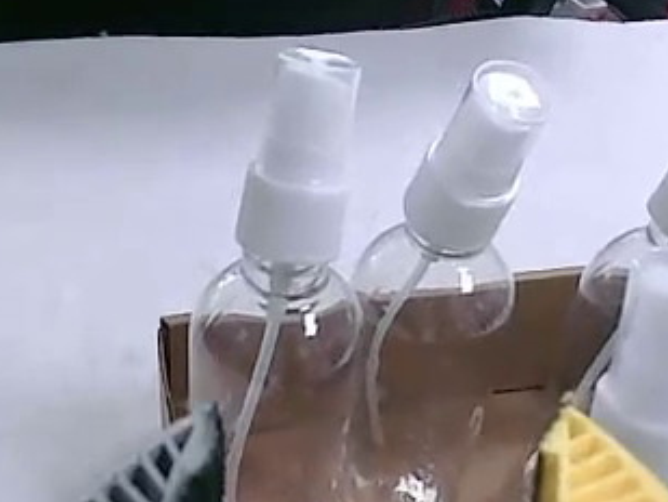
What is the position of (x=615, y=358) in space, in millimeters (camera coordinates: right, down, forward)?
(47, 18, 167)

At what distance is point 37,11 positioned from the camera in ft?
2.042

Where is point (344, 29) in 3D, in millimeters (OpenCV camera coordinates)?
(7, -151, 660)

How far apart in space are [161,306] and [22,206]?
84 mm

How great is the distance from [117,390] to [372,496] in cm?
9.6

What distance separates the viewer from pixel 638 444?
0.163 m

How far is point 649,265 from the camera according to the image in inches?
6.27

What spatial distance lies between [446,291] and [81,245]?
0.198 m

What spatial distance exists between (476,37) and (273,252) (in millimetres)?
375

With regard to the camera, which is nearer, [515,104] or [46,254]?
[515,104]

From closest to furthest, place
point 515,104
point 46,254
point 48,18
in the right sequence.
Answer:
point 515,104 → point 46,254 → point 48,18

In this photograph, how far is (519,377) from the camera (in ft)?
1.143

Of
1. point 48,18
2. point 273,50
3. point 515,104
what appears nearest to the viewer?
point 515,104

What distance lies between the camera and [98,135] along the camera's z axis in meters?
0.447

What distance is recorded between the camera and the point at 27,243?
15.24 inches

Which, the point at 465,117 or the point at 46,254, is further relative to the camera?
the point at 46,254

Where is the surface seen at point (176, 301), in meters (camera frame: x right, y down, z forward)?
(-0.060, 0.019, 0.370)

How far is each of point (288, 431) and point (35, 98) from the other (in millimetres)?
284

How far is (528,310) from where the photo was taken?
33.3cm

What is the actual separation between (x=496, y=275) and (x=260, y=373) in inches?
2.53

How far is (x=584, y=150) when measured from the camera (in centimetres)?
47.7

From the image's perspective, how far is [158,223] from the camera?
0.404 m

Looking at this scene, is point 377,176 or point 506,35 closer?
point 377,176
